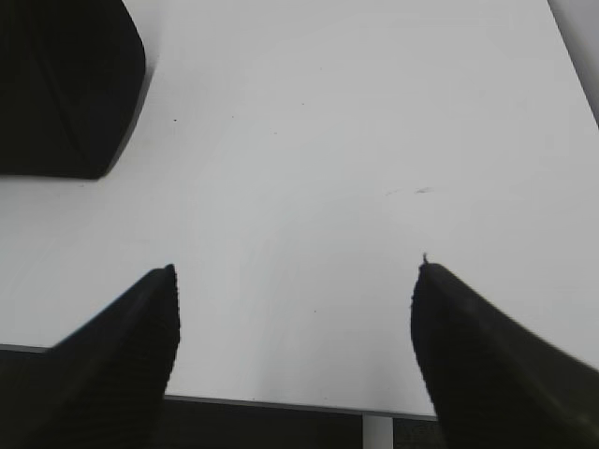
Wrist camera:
### Camera distance of the spot at pixel (212, 280) in inches? Use a full sentence.
In this image, the depth of the spot at pixel (212, 280) is roughly 13.9 in.

### Between the spot at pixel (526, 240) and the spot at pixel (513, 34), which is further from where the shot was taken? Use a full sentence.
Of the pair the spot at pixel (513, 34) and the spot at pixel (526, 240), the one farther out is the spot at pixel (513, 34).

### depth of the spot at pixel (467, 415)
In inches, please. Use a full sentence.
The spot at pixel (467, 415) lies at roughly 3.5 in from the camera.

### Along the viewing direction, how far away is the spot at pixel (416, 74) in inches? Use a full sentence.
The spot at pixel (416, 74) lies at roughly 18.9 in from the camera.

### At what distance from the camera does the spot at pixel (122, 204) appear in inches? Use a full sentence.
From the viewpoint of this photo, the spot at pixel (122, 204) is 15.4 in away.

